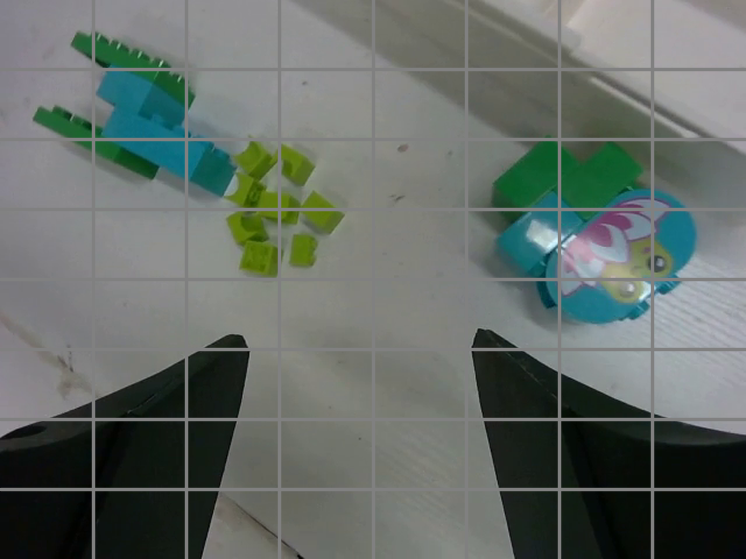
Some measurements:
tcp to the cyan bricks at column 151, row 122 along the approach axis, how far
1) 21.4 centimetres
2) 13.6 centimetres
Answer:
2
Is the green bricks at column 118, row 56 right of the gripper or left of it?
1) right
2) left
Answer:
2
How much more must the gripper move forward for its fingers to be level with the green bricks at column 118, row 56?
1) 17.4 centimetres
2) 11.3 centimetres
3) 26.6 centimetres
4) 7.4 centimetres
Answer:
1
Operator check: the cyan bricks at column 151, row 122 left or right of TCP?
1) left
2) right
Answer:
1
